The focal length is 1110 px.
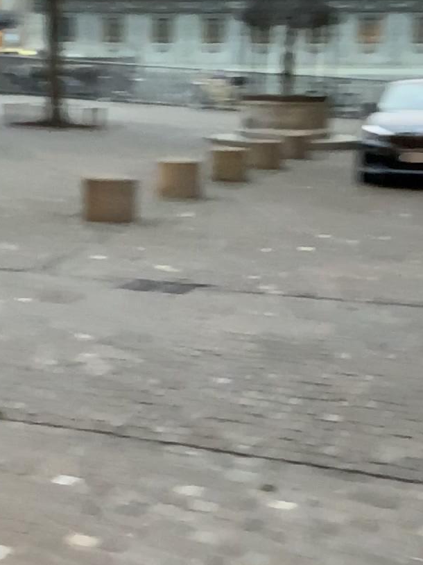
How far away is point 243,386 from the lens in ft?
16.0

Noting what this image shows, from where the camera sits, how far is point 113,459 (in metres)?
3.99

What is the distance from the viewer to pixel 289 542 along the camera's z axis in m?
3.29

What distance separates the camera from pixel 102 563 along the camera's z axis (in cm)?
312
